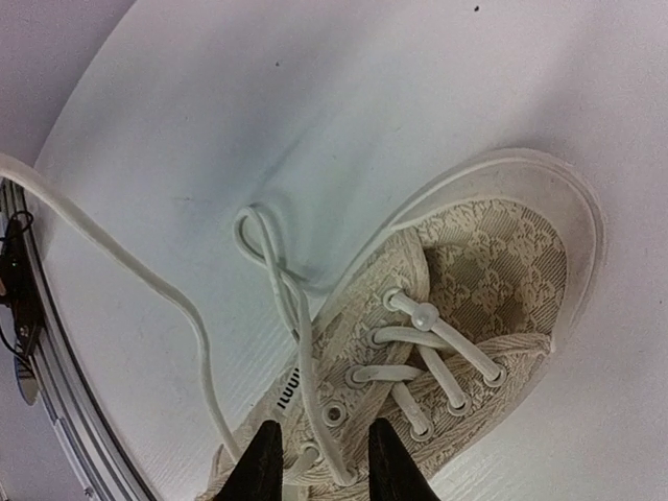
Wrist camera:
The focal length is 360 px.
Range to the spot at (611, 332)? [cm] Tell me briefly.
Somewhere near 13.3 centimetres.
So how far away from us is the spot at (487, 197) in this picture? [cm] Tell me briefly.
Roughly 12.1 centimetres from the viewpoint.
Find the depth of the spot at (520, 331). [cm] Tell me briefly.
About 11.6 centimetres from the camera.
Judging by depth only, is the spot at (554, 156) nearer to the viewer than the spot at (500, 270)? (Y/N)
N
Give me the direct distance from the spot at (49, 99) to the spot at (325, 405). [cm] Tell me briefly.
56.0 centimetres or so.
